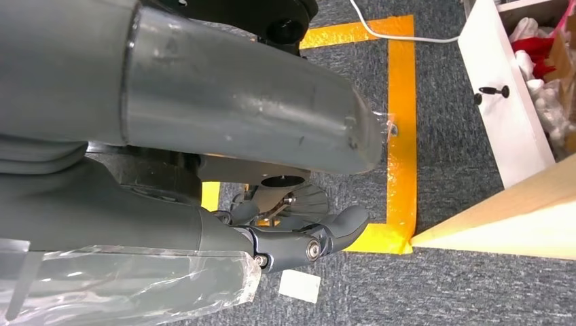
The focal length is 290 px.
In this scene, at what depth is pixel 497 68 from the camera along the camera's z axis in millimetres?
525

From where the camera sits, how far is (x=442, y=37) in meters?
0.68

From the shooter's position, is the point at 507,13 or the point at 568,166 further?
the point at 507,13

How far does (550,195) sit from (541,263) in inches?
22.77

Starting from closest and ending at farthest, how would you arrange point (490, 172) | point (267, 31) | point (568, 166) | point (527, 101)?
point (568, 166)
point (267, 31)
point (527, 101)
point (490, 172)

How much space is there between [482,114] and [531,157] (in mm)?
170

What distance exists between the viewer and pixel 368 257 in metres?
0.61

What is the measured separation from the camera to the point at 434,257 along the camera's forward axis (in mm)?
572

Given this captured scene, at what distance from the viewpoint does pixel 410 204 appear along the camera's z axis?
0.61 metres

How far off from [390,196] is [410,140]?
0.13 metres

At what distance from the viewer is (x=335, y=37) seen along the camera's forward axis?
0.77 m

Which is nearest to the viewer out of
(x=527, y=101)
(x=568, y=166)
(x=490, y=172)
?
(x=568, y=166)

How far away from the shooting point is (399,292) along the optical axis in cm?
57.3

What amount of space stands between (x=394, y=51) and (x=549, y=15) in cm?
28.4

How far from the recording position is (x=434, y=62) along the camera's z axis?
67.3 centimetres

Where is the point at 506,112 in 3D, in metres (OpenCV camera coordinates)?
(0.392, -0.098, 0.518)

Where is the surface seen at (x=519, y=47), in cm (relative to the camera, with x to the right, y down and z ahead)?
(43.6, -22.4, 54.3)

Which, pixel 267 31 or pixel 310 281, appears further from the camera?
pixel 310 281

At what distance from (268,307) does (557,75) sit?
2.291ft

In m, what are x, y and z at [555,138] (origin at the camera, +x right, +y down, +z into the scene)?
(0.436, -0.047, 0.471)

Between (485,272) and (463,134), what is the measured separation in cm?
27.6

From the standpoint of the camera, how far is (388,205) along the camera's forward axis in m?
0.63

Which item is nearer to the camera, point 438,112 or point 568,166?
point 568,166
